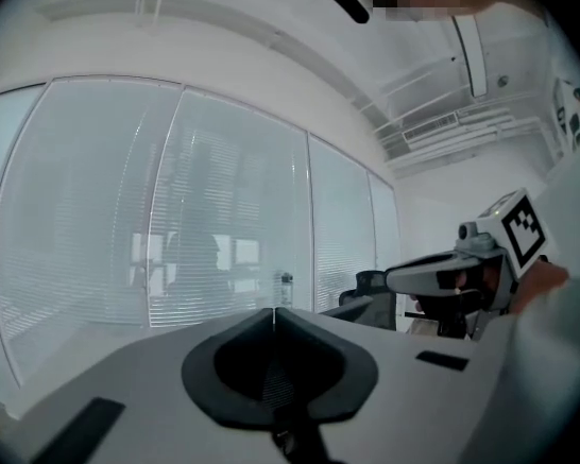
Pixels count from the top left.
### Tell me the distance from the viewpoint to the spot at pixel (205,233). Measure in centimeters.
I'd estimate 76.7 centimeters.

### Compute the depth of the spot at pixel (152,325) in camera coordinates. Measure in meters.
It's roughly 0.541 meters from the lens.

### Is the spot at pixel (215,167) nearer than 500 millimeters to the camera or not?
Nope.

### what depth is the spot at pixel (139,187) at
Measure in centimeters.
It's roughly 58.3 centimeters from the lens.

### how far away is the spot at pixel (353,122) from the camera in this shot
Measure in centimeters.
Estimated at 203.7 centimeters.

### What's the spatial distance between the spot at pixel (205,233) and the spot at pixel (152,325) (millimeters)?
Close to 545 millimeters.

